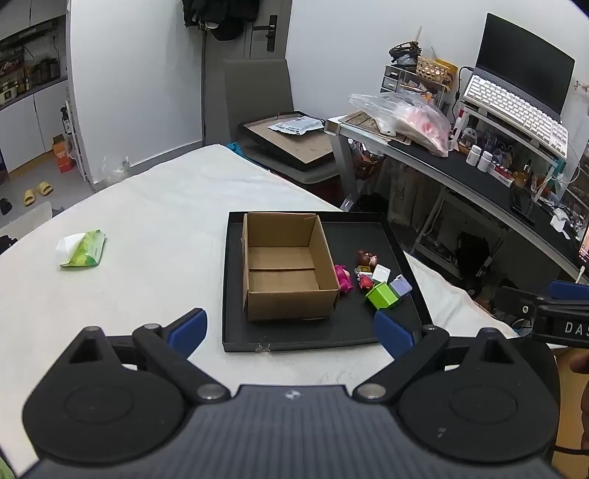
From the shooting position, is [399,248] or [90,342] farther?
[399,248]

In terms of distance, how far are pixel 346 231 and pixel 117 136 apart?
154.2cm

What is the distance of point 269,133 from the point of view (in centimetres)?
104.8

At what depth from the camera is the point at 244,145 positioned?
1.080 m

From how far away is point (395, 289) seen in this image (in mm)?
524

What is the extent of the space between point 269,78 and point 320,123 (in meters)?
0.320

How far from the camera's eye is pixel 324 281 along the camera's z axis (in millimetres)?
514

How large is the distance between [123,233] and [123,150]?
120.8 centimetres

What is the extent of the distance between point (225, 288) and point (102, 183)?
1.470m

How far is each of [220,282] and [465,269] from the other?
85.0cm

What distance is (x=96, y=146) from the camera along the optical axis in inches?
50.73

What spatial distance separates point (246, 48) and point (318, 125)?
702mm

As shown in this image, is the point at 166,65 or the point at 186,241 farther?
the point at 166,65

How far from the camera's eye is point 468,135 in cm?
66.0

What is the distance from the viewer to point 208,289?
0.520m

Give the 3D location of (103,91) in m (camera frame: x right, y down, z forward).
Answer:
(-1.093, -0.895, 1.128)

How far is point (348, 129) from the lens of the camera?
0.660m

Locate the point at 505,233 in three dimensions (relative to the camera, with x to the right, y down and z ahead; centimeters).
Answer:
(70.0, -3.8, 69.0)

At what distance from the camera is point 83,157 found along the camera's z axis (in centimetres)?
130.8

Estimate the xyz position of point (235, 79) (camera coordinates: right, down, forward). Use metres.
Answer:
(-0.229, -0.683, 0.962)

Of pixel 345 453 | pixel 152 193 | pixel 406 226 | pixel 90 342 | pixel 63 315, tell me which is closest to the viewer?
pixel 345 453

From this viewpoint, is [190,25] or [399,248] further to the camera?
[190,25]

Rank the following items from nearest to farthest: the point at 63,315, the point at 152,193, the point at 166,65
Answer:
the point at 63,315 → the point at 152,193 → the point at 166,65
